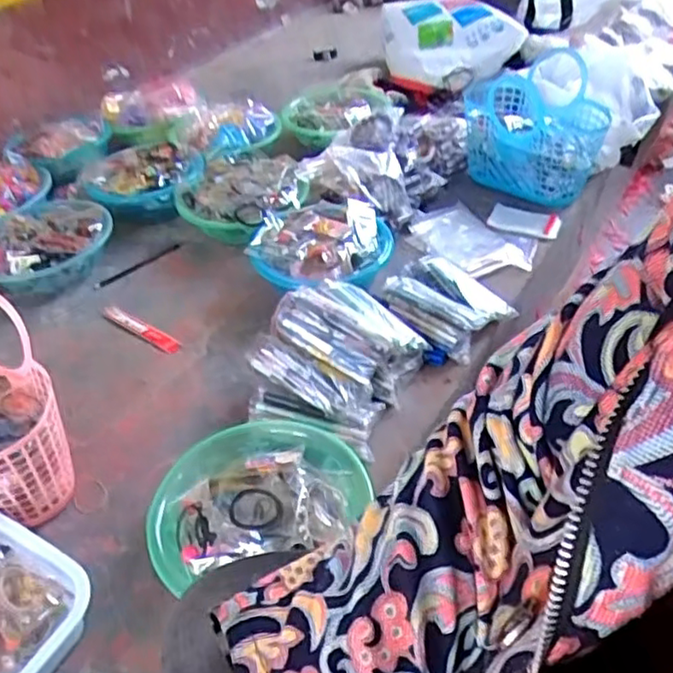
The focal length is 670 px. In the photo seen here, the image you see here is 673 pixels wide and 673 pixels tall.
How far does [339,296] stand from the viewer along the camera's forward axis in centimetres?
93.9

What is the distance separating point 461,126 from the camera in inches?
53.30

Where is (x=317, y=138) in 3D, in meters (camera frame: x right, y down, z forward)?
(-0.042, -0.435, 1.470)

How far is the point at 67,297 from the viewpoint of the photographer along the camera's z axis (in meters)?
1.170

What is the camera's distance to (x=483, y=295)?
1.026 meters

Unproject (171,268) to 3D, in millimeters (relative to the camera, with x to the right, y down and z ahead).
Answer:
(-294, -121, 1190)

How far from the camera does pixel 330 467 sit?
0.771 meters

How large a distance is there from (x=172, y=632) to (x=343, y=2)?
2223mm

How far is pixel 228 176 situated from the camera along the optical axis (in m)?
1.256

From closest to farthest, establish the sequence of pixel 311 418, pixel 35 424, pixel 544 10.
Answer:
1. pixel 35 424
2. pixel 311 418
3. pixel 544 10

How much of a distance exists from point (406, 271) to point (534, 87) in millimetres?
563

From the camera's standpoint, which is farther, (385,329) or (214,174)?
(214,174)

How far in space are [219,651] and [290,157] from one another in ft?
3.532

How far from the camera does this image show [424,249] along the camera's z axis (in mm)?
1151

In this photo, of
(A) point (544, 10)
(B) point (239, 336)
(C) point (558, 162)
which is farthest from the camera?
(A) point (544, 10)

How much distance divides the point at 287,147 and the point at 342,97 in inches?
10.94

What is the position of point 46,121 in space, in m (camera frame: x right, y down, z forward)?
(-0.697, -0.516, 1.604)

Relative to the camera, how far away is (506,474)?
353 millimetres

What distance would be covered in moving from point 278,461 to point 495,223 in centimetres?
67.1

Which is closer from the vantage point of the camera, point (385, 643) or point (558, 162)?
point (385, 643)

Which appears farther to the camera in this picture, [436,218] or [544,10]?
[544,10]

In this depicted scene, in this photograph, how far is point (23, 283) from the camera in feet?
3.757

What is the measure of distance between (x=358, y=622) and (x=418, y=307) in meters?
0.677
